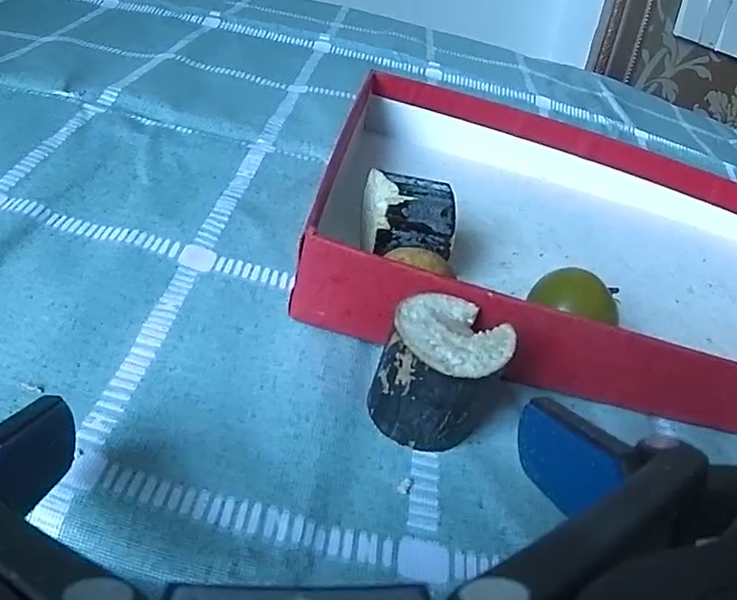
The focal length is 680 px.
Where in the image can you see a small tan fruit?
(419, 261)

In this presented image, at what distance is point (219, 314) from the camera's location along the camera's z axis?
0.223 metres

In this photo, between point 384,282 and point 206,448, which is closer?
point 206,448

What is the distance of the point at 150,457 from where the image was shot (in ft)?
0.551

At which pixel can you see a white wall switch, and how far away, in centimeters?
(721,18), 85.9 centimeters

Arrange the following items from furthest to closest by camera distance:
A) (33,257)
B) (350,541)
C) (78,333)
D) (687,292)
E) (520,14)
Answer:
(520,14) > (687,292) > (33,257) > (78,333) > (350,541)

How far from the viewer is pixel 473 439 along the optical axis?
206 mm

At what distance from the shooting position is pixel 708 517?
0.305 feet

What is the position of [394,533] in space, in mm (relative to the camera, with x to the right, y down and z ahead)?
(8, 61, 169)

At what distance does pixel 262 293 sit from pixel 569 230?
0.171 meters

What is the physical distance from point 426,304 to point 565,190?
204 mm

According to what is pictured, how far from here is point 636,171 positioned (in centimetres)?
37.3

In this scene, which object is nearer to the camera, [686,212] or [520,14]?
[686,212]

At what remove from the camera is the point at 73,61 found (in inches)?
14.78

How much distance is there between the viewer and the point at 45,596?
6.0 centimetres

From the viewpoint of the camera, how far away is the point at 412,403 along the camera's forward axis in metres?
0.189

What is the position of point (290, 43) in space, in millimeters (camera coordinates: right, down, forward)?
(-59, -199, 498)

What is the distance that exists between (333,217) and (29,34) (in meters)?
0.294

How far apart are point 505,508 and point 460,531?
0.017m
